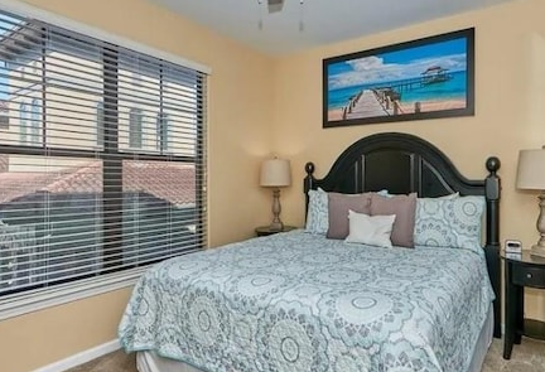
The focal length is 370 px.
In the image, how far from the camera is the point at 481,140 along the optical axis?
120 inches

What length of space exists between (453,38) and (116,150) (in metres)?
2.95

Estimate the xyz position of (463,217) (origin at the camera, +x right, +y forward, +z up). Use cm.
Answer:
(144, 268, -24)

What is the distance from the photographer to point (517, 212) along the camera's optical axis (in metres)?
2.86

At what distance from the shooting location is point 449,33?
3184 mm

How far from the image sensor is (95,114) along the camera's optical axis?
2899mm

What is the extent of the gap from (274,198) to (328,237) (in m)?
1.31

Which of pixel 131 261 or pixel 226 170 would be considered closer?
pixel 131 261

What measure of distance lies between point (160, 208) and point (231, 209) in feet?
2.67

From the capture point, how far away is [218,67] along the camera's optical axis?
12.5 feet

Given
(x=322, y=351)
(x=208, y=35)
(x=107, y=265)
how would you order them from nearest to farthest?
(x=322, y=351), (x=107, y=265), (x=208, y=35)

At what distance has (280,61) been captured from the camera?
14.6ft

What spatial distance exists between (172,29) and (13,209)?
1.90m

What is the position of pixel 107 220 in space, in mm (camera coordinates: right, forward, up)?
(-1227, 2968, -261)

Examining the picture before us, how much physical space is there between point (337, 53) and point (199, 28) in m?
1.39

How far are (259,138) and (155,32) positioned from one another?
1510 mm

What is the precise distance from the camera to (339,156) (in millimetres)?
3772

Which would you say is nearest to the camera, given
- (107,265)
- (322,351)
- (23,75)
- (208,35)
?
(322,351)

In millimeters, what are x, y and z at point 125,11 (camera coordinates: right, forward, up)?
(-1118, 3062, 1344)

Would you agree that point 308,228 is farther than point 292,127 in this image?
No

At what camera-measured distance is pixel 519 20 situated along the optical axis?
286cm

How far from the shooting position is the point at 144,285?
7.52 feet
